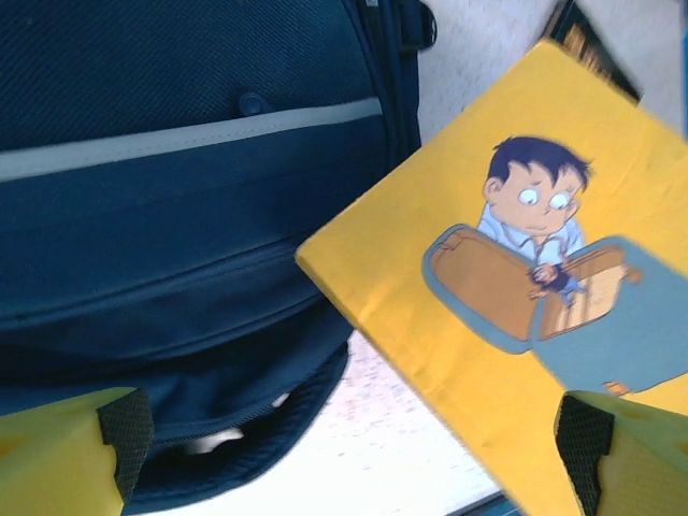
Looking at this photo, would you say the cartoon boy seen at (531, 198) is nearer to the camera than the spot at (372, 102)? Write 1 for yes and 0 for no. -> 1
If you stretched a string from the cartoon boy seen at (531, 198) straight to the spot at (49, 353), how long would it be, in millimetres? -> 196 mm.
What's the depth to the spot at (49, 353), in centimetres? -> 15.6 cm.
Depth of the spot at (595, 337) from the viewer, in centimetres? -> 15.3 cm.
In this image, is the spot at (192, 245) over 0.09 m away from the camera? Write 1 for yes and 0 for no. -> 1
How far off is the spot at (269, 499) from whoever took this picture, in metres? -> 0.253 m.
